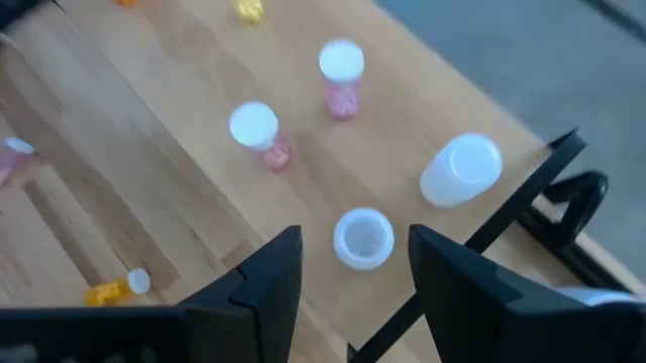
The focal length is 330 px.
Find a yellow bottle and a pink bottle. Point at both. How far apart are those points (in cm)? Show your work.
Yellow bottle: pixel (111, 292), depth: about 36.5 cm
Pink bottle: pixel (252, 121), depth: about 18.5 cm
Difference across the image: about 25.8 cm
Depth difference = 36.5 - 18.5 = 18.0 cm
Total distance = sqrt(difference across the image^2 + depth difference^2) = sqrt(25.8^2 + 18.0^2) = 31.5 cm
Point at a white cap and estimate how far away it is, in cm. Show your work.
Pixel: (341, 54)
Opposite edges: (319, 61), (363, 61)
Size in the image = 363 - 319 = 44 px
Actual size: about 2.6 cm
Depth = focal length * actual size / size in the image = 330 * 2.6 / 44 = 19.5 cm
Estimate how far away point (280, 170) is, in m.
0.24
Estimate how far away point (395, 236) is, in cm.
22.6
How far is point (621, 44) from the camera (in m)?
1.30
